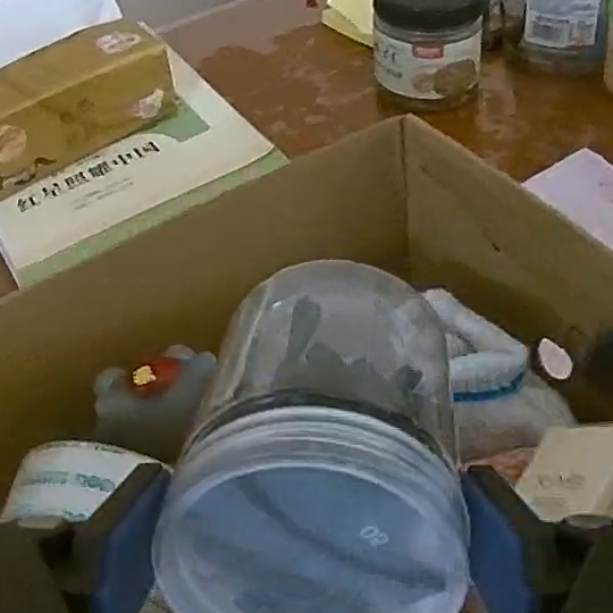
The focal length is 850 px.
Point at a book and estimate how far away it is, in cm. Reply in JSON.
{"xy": [145, 190], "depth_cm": 47.2}
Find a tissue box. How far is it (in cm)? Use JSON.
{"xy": [56, 85], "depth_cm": 45.8}
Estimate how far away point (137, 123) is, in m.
0.50
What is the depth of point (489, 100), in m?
0.55
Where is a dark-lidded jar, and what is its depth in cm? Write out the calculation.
Position in the image: (428, 36)
Opposite edges: (374, 35), (483, 37)
Size in the image = sqrt((483 - 374)^2 + (37 - 35)^2) = 109 px
Physical size ≈ 6.9 cm
Depth = focal length * physical size / size in the image = 850 * 6.9 / 109 = 53.8 cm
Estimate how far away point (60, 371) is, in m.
0.33
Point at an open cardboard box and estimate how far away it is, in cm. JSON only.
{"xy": [99, 337], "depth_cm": 32.9}
